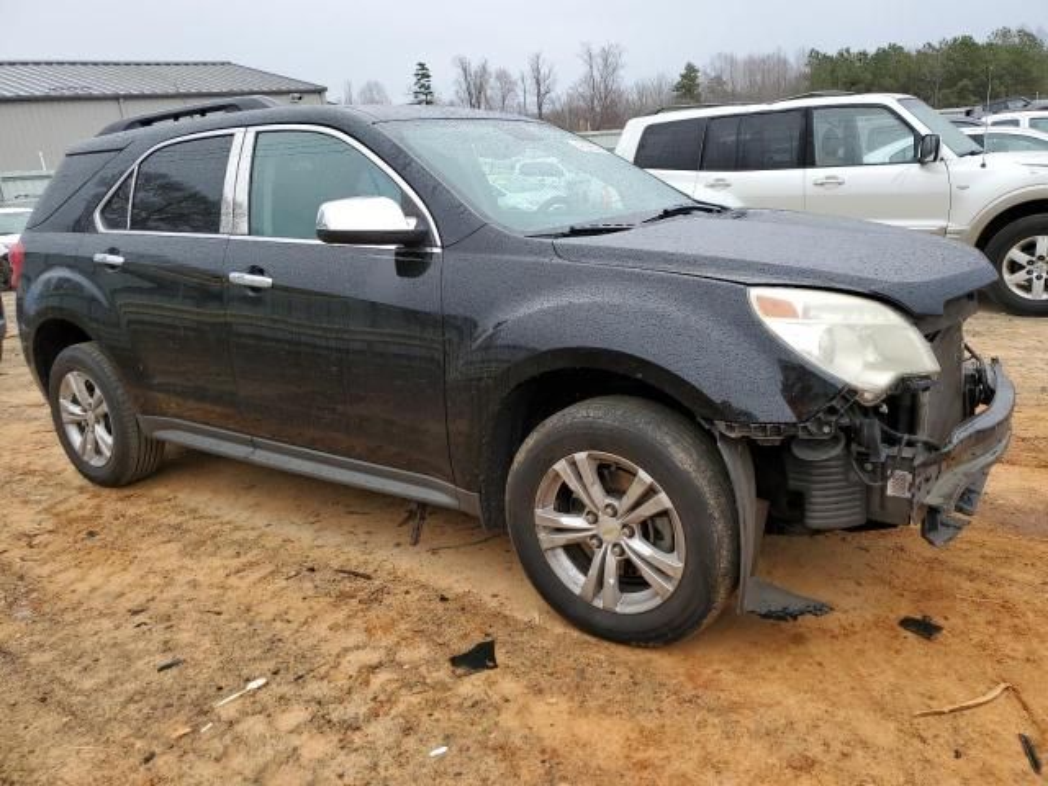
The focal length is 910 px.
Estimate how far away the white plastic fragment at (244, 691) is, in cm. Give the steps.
Endpoints: (214, 705), (267, 679)
Physical size ≈ 19.1 cm
Apparent size = √((267 - 214)² + (705 - 679)²) = 59 px
Distance = focal length × physical size / apparent size = 910 × 19.1 / 59 = 294.6 cm
